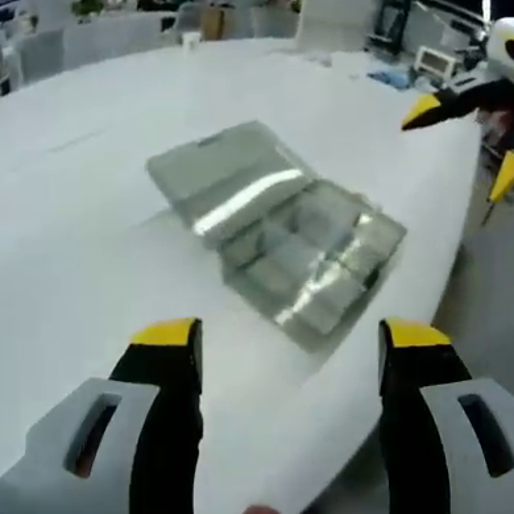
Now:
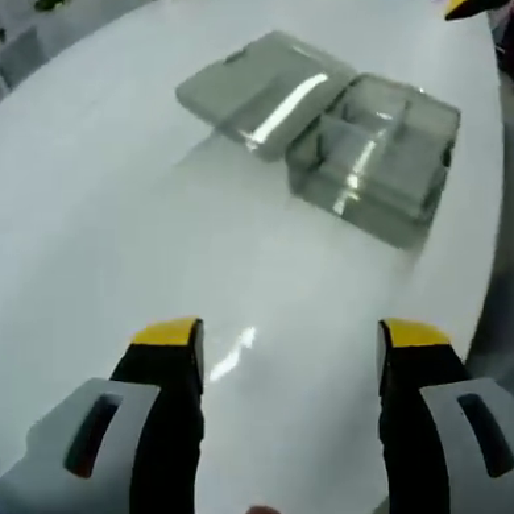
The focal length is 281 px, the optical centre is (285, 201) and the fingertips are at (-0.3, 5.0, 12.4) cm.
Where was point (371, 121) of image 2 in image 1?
[314, 228]
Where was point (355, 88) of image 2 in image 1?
[308, 194]
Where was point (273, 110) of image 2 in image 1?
[225, 201]
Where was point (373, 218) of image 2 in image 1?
[289, 323]
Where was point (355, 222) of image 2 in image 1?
[274, 322]
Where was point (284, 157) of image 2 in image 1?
[219, 251]
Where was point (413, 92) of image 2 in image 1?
[364, 206]
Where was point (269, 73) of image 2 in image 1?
[235, 163]
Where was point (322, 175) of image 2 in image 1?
[248, 277]
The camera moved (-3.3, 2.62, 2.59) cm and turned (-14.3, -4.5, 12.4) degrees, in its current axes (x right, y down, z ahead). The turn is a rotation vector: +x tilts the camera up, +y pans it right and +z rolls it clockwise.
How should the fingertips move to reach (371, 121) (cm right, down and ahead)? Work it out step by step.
Same point in image 1: (314, 228)
Lens distortion: too large to triangulate
Estimated depth ≈ 29.5 cm
Right of the camera ≈ 9.6 cm
Down from the camera ≈ -8.9 cm
Offset = (right, down, depth) - fingertips = (9.6, -8.9, 29.5) - (-0.3, 5.0, 12.4) = (9.9, -13.9, 17.1) cm
Is that point where the fingertips would close? no
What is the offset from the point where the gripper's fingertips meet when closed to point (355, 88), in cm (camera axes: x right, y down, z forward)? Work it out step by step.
Same point in image 1: (308, 194)
Lens distortion: too large to triangulate
Estimated depth ≈ 26.7 cm
Right of the camera ≈ 7.2 cm
Down from the camera ≈ -11.7 cm
Offset = (right, down, depth) - fingertips = (7.2, -11.7, 26.7) - (-0.3, 5.0, 12.4) = (7.5, -16.7, 14.3) cm
Is that point where the fingertips would close? no
